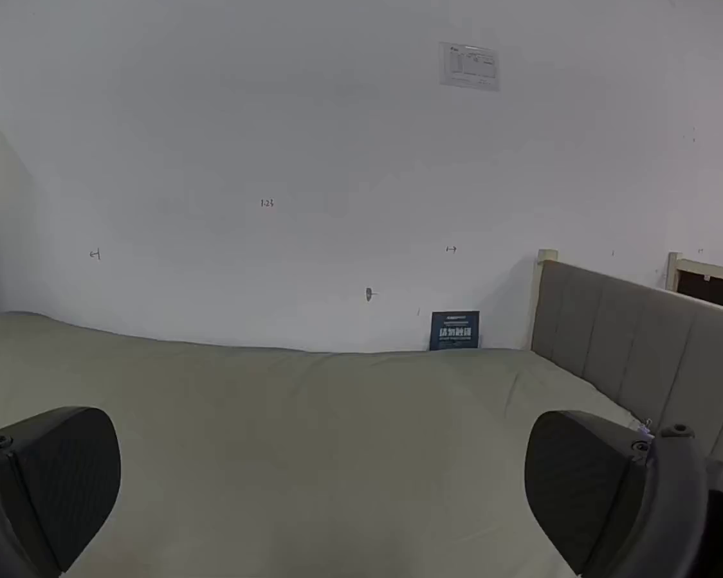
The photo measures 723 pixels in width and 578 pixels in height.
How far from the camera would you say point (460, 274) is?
1.220 meters

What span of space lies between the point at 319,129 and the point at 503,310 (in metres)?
0.892

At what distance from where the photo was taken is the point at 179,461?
1.825 feet

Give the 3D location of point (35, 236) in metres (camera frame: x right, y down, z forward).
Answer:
(-1.237, -0.152, 1.010)

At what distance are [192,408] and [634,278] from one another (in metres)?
1.693

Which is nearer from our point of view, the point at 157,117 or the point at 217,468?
the point at 217,468

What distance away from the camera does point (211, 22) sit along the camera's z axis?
92.7 centimetres

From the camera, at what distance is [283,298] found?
116.5 cm

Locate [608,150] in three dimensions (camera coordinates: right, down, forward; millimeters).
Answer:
(1015, -513, 1194)

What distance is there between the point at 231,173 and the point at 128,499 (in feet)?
3.088

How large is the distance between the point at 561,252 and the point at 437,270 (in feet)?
1.663

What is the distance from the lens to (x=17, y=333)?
0.861m

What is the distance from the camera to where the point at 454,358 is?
112.7cm

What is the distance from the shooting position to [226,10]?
92.3 cm

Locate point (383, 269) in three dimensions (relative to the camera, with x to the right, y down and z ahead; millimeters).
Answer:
(70, -61, 1185)

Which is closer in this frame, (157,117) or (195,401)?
(195,401)

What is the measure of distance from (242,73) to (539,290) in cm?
122.8

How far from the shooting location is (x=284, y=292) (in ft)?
3.810

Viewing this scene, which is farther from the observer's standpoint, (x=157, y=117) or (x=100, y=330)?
(x=100, y=330)

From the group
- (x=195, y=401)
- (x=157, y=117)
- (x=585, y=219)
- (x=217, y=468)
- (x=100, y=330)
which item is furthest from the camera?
(x=585, y=219)

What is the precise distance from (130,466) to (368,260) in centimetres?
88.4

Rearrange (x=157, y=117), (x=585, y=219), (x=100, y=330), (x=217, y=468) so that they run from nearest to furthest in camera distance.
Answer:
(x=217, y=468) < (x=157, y=117) < (x=100, y=330) < (x=585, y=219)

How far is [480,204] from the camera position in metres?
1.177
